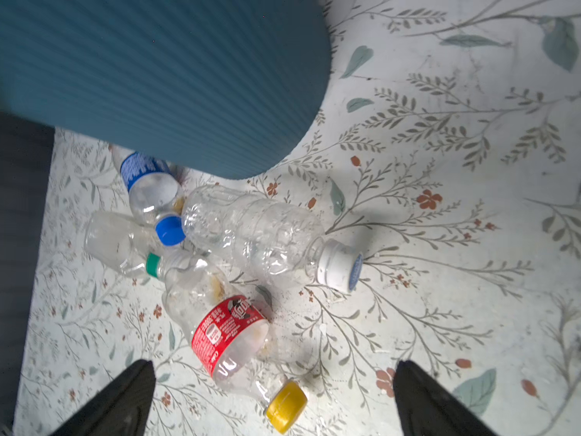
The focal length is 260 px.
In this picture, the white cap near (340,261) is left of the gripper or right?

Right

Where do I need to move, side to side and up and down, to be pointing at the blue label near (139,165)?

Left: 15.6 centimetres and up: 0.9 centimetres

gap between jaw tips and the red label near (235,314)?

12.3 centimetres

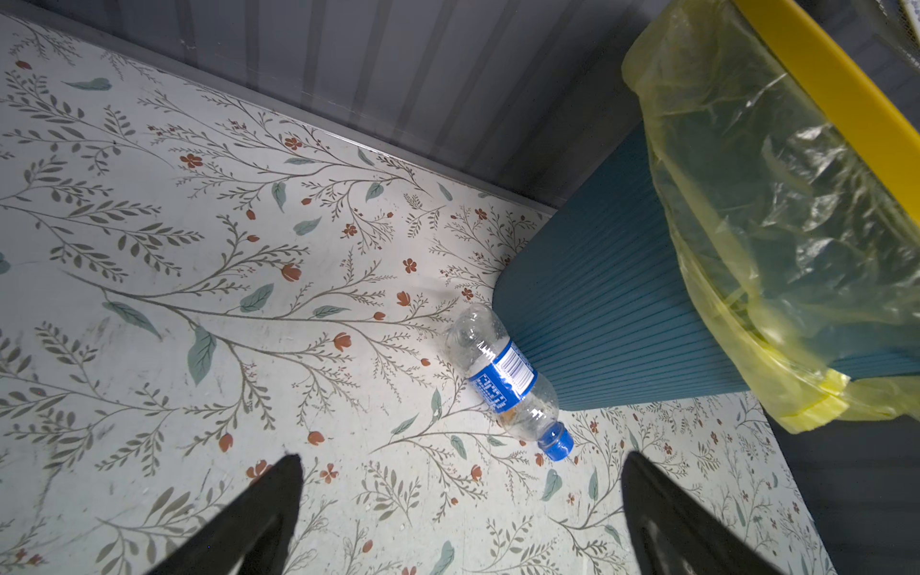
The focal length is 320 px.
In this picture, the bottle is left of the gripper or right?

Right

